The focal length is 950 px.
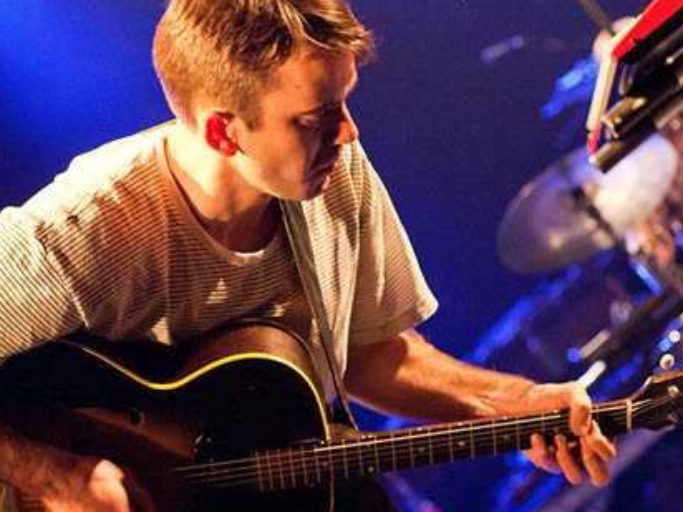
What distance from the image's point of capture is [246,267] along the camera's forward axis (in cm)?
255

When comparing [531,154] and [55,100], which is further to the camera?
[531,154]

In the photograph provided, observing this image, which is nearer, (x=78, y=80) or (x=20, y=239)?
(x=20, y=239)

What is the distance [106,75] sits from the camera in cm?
593

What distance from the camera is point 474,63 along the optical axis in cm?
716

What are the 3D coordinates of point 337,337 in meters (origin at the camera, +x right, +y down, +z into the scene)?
(-0.01, 0.23, 2.67)

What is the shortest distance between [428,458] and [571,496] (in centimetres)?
372

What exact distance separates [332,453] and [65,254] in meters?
0.82

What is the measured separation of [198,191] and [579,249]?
3.65 m

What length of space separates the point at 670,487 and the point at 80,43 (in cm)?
443

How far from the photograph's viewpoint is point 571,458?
230 cm

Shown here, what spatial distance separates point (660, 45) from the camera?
2550 mm

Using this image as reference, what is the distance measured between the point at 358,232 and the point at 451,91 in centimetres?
453

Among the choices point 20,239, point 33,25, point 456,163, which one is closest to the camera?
point 20,239

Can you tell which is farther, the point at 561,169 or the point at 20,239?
the point at 561,169

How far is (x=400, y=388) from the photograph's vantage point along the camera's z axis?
2.81m

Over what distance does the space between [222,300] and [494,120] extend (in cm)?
497

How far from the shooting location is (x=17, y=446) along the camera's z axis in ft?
7.67

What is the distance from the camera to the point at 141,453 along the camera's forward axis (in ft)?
7.88

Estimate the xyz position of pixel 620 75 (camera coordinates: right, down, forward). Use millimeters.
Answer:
(2185, -1408, 7638)

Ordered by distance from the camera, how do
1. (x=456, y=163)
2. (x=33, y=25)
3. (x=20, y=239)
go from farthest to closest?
(x=456, y=163), (x=33, y=25), (x=20, y=239)

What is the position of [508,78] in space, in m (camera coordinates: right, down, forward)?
(1.23, -1.31, 7.19)

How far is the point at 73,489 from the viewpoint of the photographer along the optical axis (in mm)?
2292
